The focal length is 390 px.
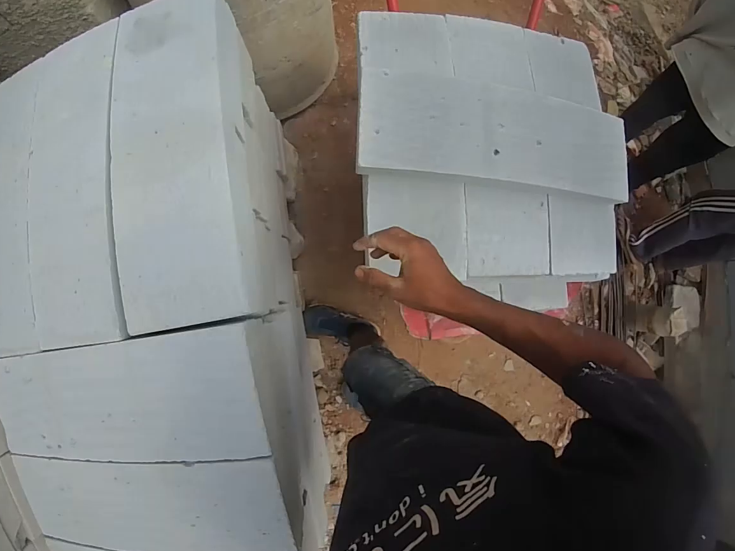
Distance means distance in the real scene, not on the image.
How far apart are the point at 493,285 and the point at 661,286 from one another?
123.6cm

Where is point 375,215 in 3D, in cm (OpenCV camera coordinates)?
(1.5, -11.4, 73.7)

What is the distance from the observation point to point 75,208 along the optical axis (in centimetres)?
49.1

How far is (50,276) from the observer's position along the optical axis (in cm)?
48.6

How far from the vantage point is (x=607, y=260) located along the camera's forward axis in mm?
797

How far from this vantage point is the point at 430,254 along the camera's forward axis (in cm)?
45.2

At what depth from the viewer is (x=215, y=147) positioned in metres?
0.498

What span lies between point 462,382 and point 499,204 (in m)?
0.877

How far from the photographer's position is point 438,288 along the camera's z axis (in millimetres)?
431

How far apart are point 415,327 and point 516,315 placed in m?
0.535

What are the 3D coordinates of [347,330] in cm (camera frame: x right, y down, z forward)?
(-6.8, 18.4, 130.1)

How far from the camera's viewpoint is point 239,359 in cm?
49.8

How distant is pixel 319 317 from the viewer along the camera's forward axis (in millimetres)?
1307

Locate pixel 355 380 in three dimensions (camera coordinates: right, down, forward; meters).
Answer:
(-0.026, 0.225, 0.815)

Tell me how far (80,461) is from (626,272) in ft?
6.324

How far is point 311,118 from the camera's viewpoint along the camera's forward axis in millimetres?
1358
